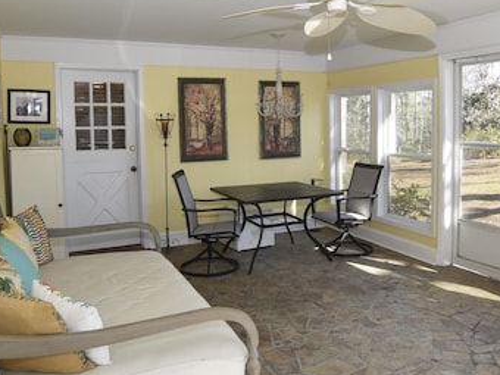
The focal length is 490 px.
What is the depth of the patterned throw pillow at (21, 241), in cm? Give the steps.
Endpoints: (0, 227), (38, 263)
True size ~ 32.9 cm
Size in the image = sqrt((38 - 0)**2 + (263 - 227)**2) = 52 px
Depth = focal length * true size / size in the image = 490 * 32.9 / 52 = 310.0 cm
